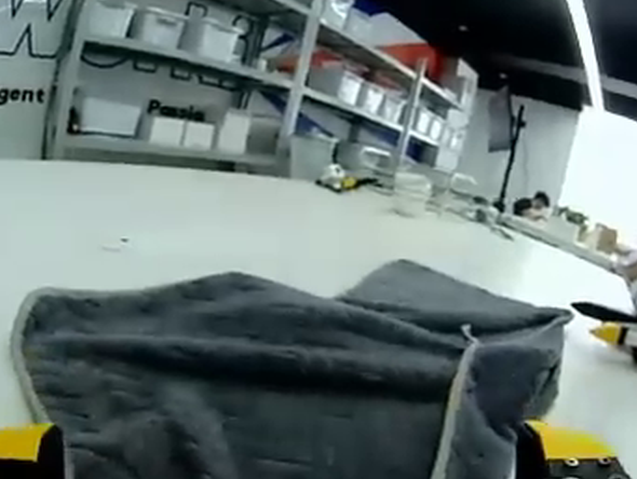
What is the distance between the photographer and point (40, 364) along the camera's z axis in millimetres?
175

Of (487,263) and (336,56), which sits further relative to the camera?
(336,56)

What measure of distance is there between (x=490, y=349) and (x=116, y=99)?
2666mm

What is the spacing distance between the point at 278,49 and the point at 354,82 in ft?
2.290

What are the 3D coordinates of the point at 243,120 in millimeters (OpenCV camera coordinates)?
(-515, -835, 2635)

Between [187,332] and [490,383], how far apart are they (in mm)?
223

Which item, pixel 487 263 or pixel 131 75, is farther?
pixel 131 75

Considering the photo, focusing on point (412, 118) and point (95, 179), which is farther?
point (412, 118)

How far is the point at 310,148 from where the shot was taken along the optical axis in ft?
8.739

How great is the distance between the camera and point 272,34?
2.932 meters

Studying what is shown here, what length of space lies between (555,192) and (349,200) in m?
5.612

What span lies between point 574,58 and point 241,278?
5575 mm

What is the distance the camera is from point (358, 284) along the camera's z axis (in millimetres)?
468

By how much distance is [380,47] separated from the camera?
4081 mm

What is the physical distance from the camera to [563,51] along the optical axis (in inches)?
152.89

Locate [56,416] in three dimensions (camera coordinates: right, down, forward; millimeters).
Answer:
(-126, 85, 147)

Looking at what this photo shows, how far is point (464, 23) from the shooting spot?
12.849 ft

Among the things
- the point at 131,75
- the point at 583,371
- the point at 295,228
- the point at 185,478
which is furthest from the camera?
the point at 131,75

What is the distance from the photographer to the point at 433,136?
4.173 meters

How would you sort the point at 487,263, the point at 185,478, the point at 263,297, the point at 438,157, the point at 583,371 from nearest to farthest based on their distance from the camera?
the point at 185,478 → the point at 263,297 → the point at 583,371 → the point at 487,263 → the point at 438,157

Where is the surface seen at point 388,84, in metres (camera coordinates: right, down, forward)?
(0.803, -1.736, 4.170)

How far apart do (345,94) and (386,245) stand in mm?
2582

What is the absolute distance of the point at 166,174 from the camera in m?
0.918
